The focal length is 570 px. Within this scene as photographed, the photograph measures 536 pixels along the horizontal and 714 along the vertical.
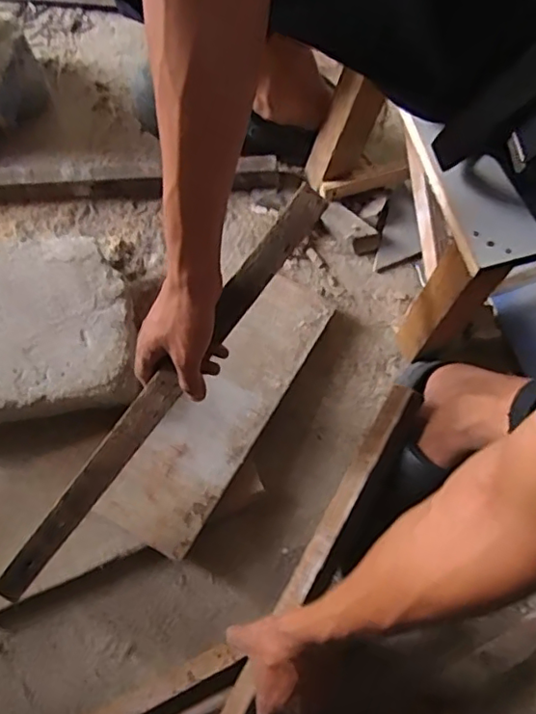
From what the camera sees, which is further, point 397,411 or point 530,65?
point 397,411

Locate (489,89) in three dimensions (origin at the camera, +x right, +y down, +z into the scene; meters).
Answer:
(0.144, -0.173, 0.419)

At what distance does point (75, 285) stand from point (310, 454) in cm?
33.4

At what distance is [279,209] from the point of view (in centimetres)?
75.6

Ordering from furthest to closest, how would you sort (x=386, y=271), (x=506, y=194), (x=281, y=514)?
1. (x=386, y=271)
2. (x=281, y=514)
3. (x=506, y=194)

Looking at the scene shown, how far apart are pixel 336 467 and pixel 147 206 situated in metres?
0.42

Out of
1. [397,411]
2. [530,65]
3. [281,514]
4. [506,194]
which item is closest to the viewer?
[530,65]

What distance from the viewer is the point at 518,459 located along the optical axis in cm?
28.1

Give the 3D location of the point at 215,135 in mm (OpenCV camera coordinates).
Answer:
(-40, -156, 433)

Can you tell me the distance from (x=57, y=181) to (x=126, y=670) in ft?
1.96

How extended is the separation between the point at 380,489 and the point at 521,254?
237 mm

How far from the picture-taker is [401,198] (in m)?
0.76

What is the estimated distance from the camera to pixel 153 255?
0.74m

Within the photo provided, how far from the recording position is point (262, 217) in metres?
0.75

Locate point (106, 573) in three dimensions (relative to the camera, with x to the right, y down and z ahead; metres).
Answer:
(-0.182, 0.244, 0.596)

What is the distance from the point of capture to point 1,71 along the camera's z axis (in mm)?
736

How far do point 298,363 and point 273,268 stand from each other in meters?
0.16

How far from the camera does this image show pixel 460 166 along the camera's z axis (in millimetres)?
519

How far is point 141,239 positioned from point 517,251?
44.8cm

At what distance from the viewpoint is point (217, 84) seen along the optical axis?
413 mm

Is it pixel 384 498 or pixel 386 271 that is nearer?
pixel 384 498

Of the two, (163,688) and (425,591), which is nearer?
(425,591)

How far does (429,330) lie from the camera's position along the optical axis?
0.60 meters
